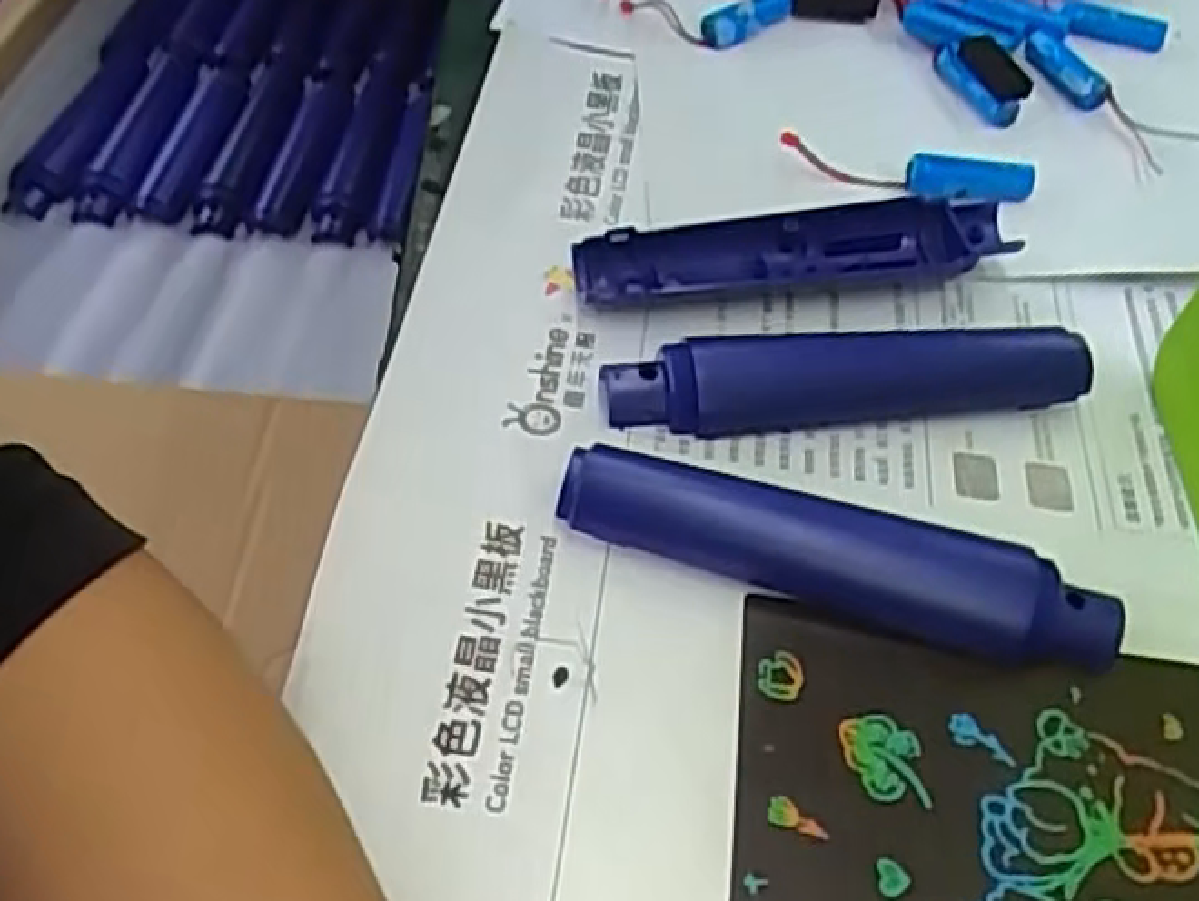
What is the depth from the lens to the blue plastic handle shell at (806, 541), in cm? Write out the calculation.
Edge pixels: (560, 491), (1123, 634)
Physical size parallel to the image plane ≈ 17.5 cm
Size in the image = √((1123 - 560)² + (634 - 491)²) = 581 px
Focal length ≈ 1200 px
Depth = focal length × physical size / size in the image = 1200 × 17.5 / 581 = 36.1 cm
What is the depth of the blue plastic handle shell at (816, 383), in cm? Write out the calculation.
Edge pixels: (603, 392), (1094, 373)
Physical size parallel to the image plane ≈ 17.1 cm
Size in the image = √((1094 - 603)² + (392 - 373)²) = 491 px
Depth = focal length × physical size / size in the image = 1200 × 17.1 / 491 = 41.8 cm
